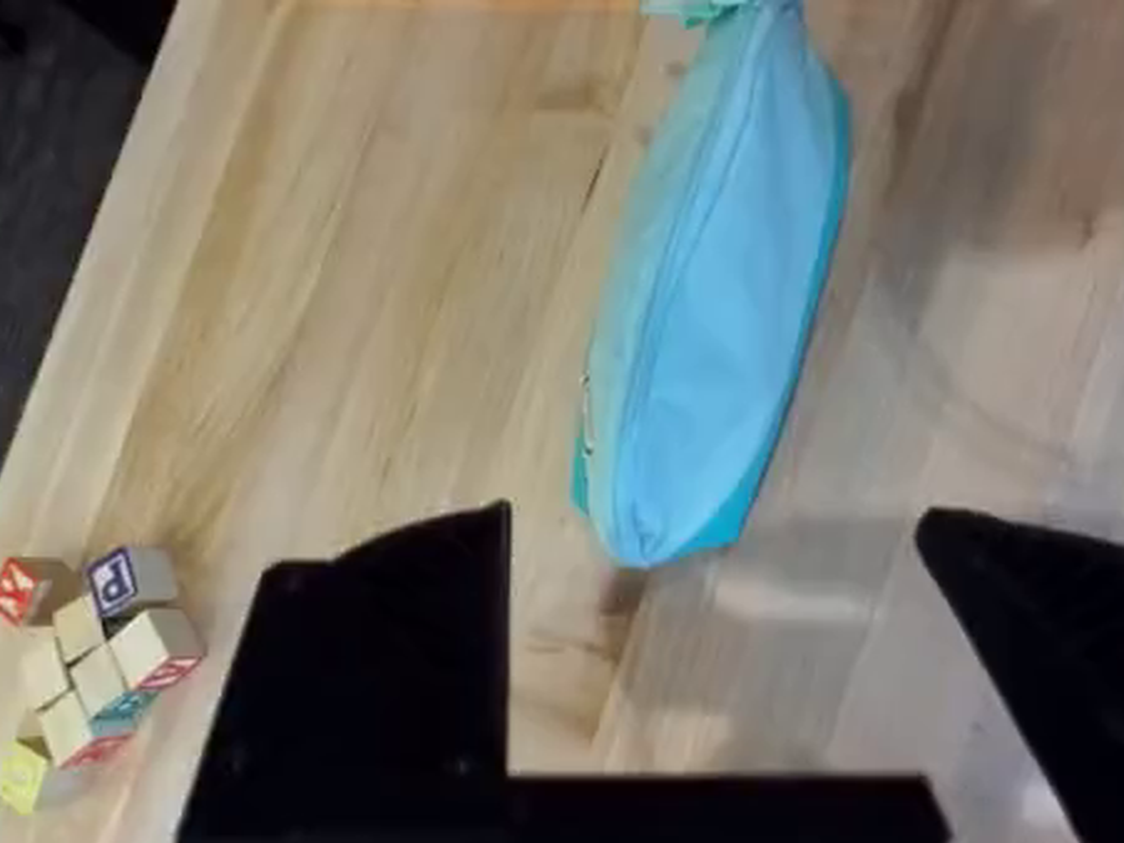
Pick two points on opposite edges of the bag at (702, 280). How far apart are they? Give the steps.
True size ≈ 8.9 cm
Edge pixels: (609, 264), (817, 301)
Size in pixels = √((817 - 609)² + (301 - 264)²) = 211 px
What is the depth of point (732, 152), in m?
0.326
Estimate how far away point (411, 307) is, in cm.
47.2
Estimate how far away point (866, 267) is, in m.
0.390
